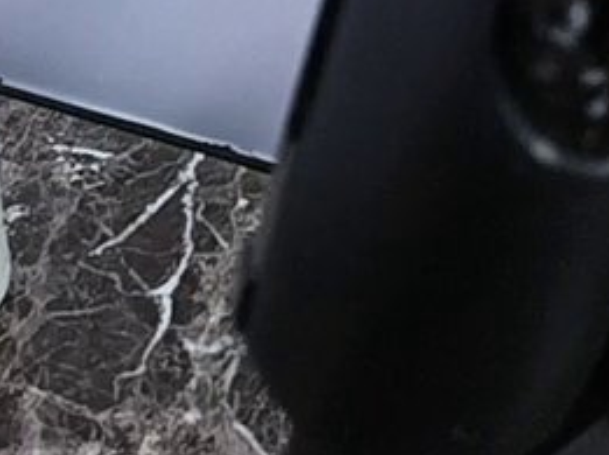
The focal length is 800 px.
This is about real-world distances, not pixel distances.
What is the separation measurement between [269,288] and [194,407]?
32.9 centimetres

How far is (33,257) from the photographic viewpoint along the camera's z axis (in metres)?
0.42

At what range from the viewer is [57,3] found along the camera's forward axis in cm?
55.9

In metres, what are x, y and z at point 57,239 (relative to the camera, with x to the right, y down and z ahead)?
(-0.136, 0.007, 0.429)

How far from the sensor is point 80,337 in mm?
381

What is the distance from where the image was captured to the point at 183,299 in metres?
0.41

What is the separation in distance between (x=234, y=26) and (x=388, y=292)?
516mm

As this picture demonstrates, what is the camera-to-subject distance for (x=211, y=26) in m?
0.54

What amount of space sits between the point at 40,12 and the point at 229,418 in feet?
1.19

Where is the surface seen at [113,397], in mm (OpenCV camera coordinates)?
(-88, 80, 360)

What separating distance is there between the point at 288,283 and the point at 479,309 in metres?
0.01

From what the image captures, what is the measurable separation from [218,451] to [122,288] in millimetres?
109

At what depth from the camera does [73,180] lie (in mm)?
469

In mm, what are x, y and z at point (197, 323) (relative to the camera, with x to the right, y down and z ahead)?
(-55, 49, 405)

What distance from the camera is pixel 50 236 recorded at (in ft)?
1.41

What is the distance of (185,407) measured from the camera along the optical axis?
0.36m

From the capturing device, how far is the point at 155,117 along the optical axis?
0.60 m

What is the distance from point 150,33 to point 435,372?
54.4 centimetres
